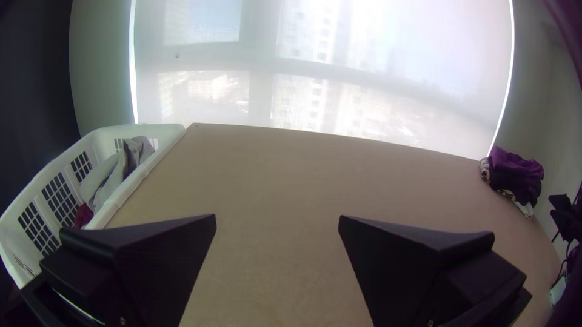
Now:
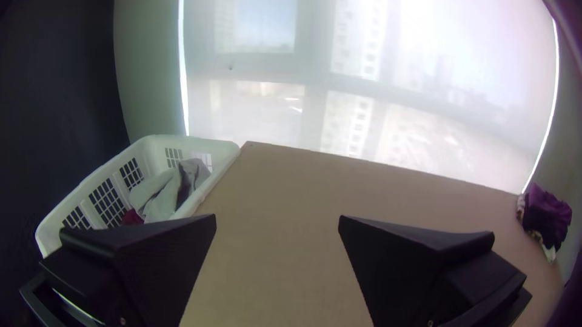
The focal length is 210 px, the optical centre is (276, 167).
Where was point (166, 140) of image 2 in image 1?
[115, 131]
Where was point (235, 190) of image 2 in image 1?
[179, 163]
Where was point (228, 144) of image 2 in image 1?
[174, 126]
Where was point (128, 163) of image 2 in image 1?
[79, 157]
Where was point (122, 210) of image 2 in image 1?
[74, 206]
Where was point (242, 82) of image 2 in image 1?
[189, 70]
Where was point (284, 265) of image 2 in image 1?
[230, 227]
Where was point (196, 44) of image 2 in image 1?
[145, 36]
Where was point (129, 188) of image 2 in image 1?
[80, 182]
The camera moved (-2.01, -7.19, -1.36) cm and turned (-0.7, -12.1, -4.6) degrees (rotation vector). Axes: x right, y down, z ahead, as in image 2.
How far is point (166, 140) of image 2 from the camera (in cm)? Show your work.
In image 1: (115, 131)
Lens distortion: too large to triangulate
Depth ~ 63.1 cm
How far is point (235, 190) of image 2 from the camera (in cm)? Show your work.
In image 1: (179, 163)
Lens distortion: too large to triangulate
Depth ~ 42.4 cm
